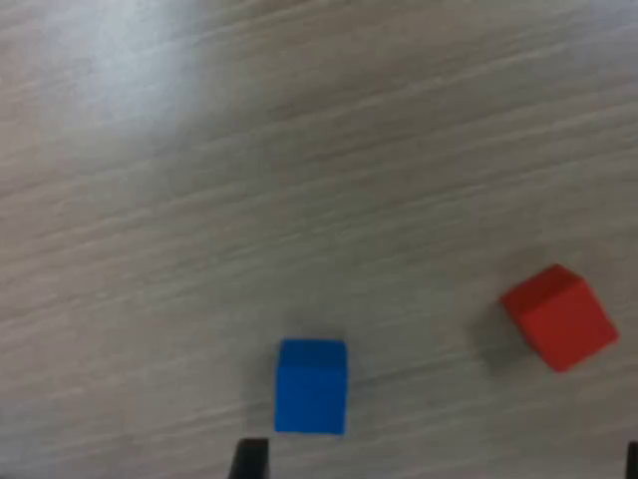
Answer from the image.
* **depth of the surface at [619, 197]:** 22.7 centimetres
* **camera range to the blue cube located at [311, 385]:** 21.4 centimetres
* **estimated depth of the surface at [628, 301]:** 23.4 centimetres
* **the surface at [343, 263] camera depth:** 23.3 centimetres
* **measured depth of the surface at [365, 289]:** 23.5 centimetres
